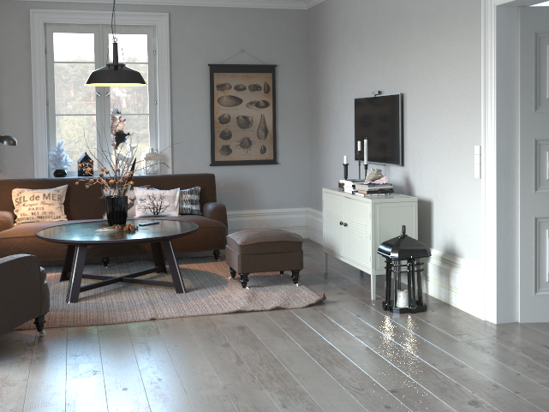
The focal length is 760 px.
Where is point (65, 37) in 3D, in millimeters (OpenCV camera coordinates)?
(-2222, -1796, 8047)

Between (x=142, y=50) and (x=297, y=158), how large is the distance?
6.98ft

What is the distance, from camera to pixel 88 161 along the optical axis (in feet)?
26.4

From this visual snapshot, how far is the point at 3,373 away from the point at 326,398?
1783mm

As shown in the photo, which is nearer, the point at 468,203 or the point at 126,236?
the point at 468,203

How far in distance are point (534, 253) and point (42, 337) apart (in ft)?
10.5

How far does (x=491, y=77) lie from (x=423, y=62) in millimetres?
1049

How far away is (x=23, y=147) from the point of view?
315 inches

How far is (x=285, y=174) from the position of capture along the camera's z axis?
8.77 meters

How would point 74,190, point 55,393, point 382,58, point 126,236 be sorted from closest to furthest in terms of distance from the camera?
point 55,393
point 126,236
point 382,58
point 74,190

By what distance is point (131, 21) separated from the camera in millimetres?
8150

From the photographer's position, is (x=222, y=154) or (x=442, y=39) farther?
(x=222, y=154)

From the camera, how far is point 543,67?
15.9ft

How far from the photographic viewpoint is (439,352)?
441 centimetres

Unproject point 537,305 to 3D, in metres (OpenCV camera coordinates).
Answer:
(1.73, 0.65, 5.00)

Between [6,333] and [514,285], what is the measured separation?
3319 mm

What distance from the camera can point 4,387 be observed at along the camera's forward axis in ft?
13.0

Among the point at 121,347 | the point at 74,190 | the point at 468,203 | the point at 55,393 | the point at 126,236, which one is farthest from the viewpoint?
the point at 74,190

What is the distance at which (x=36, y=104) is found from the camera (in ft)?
26.2

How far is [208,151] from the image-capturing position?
8516 millimetres

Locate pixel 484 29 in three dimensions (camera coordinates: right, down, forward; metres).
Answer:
(1.37, -1.15, 4.88)

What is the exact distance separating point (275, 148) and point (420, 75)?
3014mm

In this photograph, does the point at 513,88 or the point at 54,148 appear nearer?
the point at 513,88
